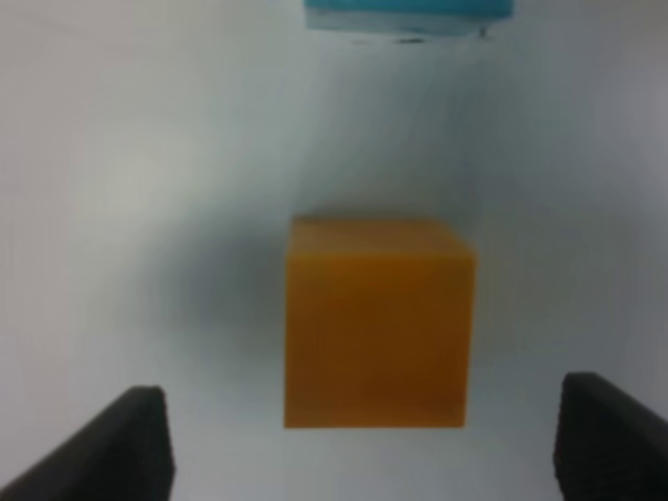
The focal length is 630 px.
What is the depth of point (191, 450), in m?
0.176
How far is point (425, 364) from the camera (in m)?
0.134
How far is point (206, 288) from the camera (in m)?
0.167
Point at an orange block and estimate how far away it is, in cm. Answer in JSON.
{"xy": [381, 289], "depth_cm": 13.0}
